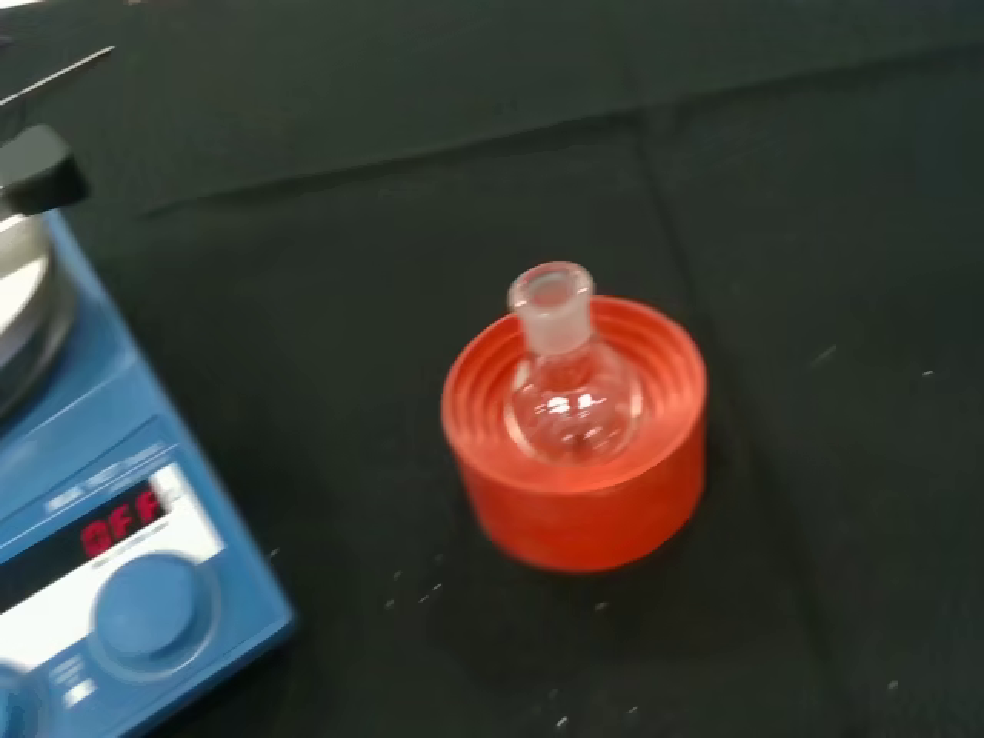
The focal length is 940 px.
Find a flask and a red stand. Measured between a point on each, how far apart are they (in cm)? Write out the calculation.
Flask: pixel (569, 385), depth ~ 33.0 cm
Red stand: pixel (577, 491), depth ~ 30.9 cm
Offset across the image ~ 3.5 cm
Depth offset = 33.0 - 30.9 = 2.1 cm
Straight-line distance = sqrt(offset across the image**2 + depth offset**2) = sqrt(3.5**2 + 2.1**2) = 4.1 cm
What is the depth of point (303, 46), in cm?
65.4
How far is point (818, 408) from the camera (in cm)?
37.6
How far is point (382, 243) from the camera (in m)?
0.49
